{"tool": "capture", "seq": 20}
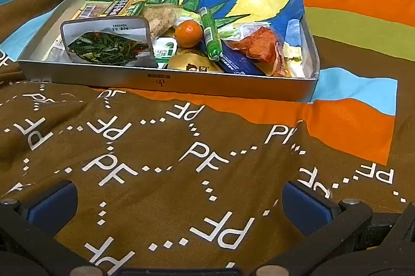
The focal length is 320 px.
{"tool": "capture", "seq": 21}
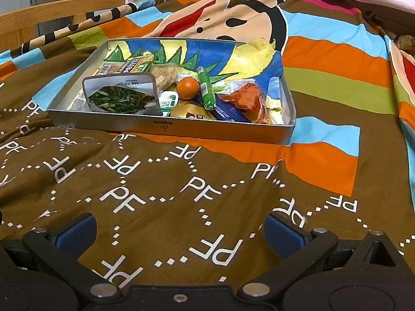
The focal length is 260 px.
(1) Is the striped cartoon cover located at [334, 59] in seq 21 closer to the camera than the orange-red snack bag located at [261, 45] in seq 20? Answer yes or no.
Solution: No.
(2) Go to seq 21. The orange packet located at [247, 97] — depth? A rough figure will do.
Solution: 35 centimetres.
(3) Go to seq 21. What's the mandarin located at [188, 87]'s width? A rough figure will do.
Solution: 3 centimetres.
